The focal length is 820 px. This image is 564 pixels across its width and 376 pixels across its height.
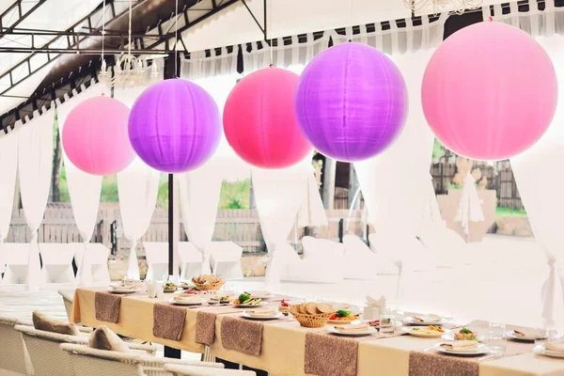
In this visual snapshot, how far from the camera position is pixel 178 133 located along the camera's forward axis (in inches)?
200

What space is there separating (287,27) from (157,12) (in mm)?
1780

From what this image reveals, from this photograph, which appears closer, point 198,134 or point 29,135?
point 198,134

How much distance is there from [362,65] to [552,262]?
2730 mm

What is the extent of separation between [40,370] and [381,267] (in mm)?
7890

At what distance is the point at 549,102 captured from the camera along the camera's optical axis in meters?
3.54

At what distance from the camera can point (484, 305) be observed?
1042cm

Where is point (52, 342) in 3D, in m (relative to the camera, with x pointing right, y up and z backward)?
(-1.24, -0.83, -4.44)

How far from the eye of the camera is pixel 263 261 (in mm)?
14484

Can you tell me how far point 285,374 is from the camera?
441 cm

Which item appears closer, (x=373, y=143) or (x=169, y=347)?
(x=373, y=143)

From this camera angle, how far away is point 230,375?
363 centimetres

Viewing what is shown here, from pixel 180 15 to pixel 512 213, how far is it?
6288mm

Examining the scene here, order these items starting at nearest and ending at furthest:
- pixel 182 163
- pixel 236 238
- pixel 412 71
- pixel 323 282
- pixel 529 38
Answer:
pixel 529 38 < pixel 182 163 < pixel 412 71 < pixel 323 282 < pixel 236 238

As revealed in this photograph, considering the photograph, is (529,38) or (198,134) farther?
(198,134)

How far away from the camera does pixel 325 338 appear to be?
4172 mm

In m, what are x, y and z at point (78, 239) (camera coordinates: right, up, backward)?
(-3.95, -0.99, -15.98)

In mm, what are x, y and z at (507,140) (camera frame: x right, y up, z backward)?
(974, 205, -3562)

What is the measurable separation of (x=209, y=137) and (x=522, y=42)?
2298 millimetres

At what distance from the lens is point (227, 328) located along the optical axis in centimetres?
477

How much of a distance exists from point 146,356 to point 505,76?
6.65 ft

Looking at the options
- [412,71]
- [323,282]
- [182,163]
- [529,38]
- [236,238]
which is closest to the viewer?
[529,38]

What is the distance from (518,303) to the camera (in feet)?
34.9
